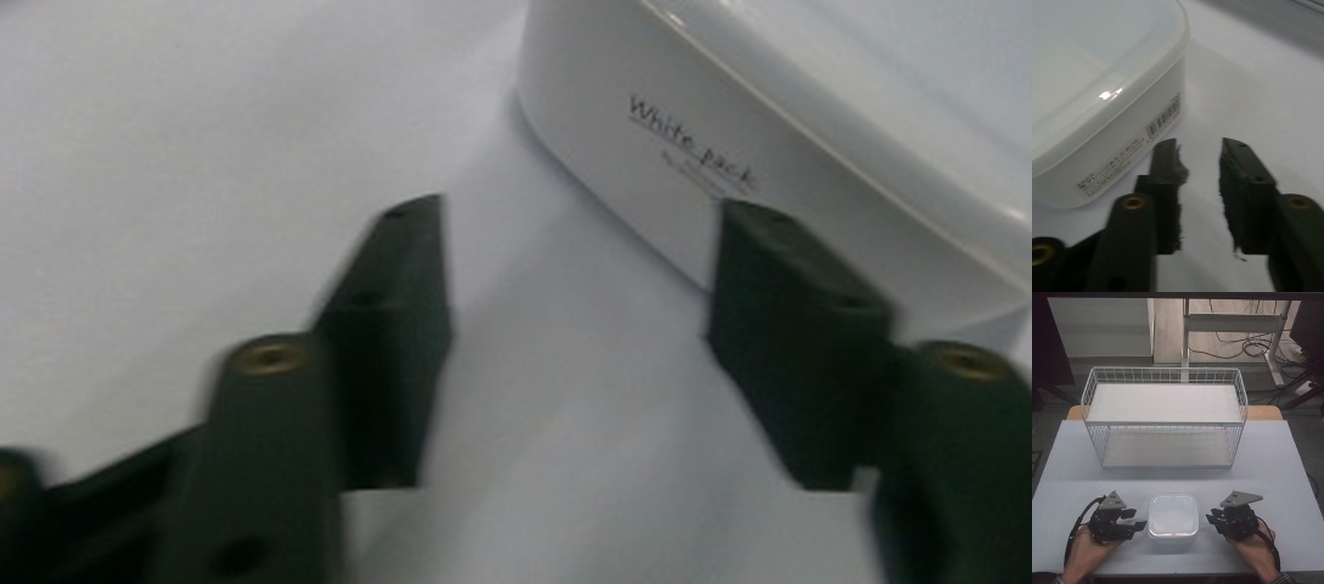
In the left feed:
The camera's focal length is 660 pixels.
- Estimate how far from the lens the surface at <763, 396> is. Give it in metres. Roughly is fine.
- Roughly 0.09 metres
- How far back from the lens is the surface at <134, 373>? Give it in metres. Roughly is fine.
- Roughly 0.11 metres
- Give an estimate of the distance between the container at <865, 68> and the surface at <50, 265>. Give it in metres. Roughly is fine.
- Roughly 0.14 metres
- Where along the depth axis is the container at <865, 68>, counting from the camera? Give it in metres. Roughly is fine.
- Roughly 0.08 metres
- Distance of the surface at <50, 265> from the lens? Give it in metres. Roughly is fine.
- Roughly 0.12 metres
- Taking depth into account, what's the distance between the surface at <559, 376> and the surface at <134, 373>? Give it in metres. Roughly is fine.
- Roughly 0.07 metres
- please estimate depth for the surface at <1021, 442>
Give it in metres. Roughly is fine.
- Roughly 0.06 metres
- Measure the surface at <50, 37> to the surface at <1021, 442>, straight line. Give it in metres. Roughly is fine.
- Roughly 0.18 metres
